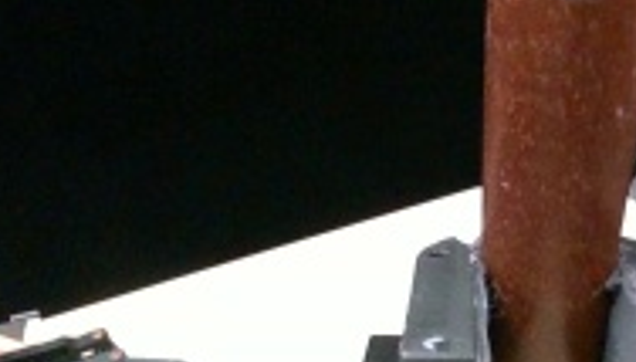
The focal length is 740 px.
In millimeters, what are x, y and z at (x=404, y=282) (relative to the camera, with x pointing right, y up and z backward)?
(68, -79, -568)

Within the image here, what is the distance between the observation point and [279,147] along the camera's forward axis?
1189 millimetres

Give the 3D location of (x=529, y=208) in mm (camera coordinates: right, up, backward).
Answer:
(24, -3, -80)

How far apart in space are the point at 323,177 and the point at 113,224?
0.32 metres

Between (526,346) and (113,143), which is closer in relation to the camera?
(526,346)

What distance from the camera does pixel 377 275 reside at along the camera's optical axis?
580 millimetres

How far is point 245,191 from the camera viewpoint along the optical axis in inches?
47.38

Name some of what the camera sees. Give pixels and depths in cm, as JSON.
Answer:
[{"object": "reddish-brown handle", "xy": [573, 120], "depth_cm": 7.3}]

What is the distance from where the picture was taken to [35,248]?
1.13 m

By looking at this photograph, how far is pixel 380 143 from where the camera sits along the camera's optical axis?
1254 millimetres

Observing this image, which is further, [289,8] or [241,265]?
[289,8]

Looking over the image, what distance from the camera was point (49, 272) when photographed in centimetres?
115.0

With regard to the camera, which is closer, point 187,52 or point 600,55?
point 600,55

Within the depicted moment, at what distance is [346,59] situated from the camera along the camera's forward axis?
45.72 inches

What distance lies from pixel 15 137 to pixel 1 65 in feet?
0.31

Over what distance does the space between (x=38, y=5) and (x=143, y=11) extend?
118 millimetres

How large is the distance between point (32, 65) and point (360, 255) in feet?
1.95

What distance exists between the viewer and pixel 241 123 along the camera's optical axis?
45.10 inches
